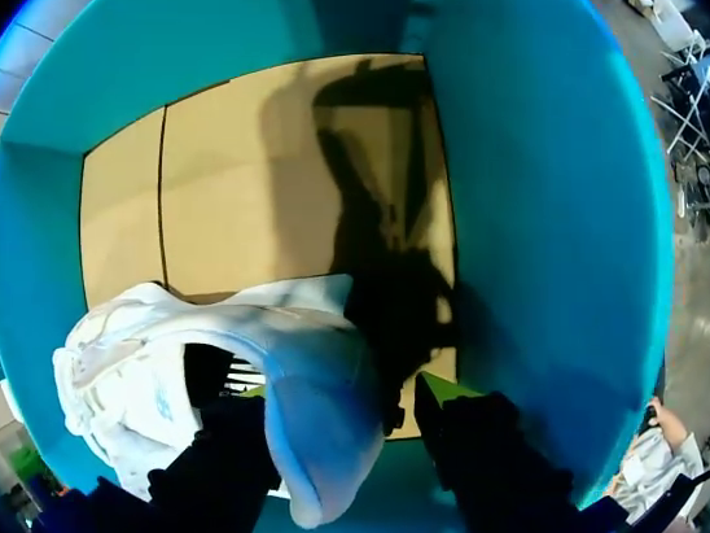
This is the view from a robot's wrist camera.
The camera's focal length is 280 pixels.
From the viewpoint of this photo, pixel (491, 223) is 0.110 m away.
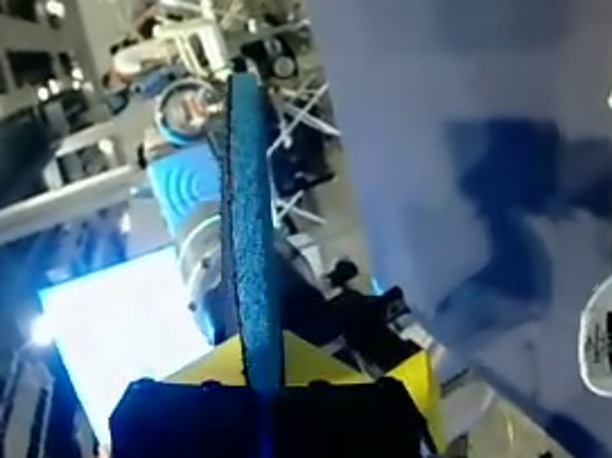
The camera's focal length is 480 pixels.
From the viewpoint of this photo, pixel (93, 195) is 6.096 m away.
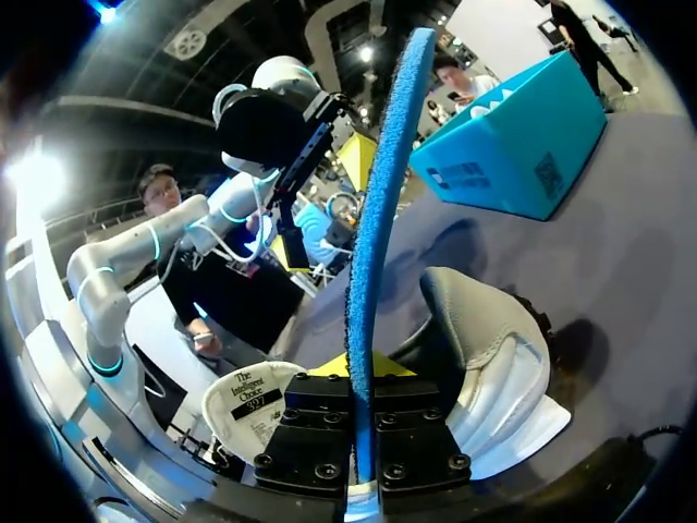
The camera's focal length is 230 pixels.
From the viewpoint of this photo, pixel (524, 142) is 0.173 m away.
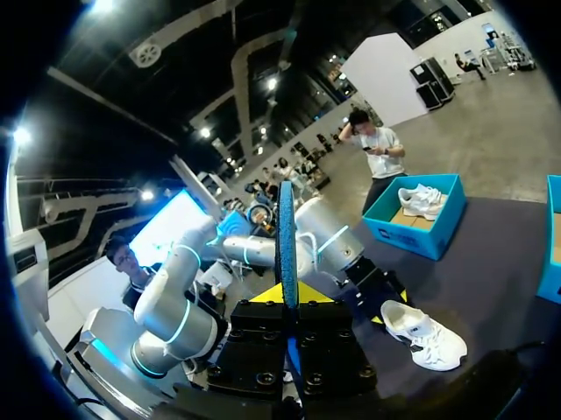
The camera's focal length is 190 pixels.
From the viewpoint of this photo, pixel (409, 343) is 0.317 m away.
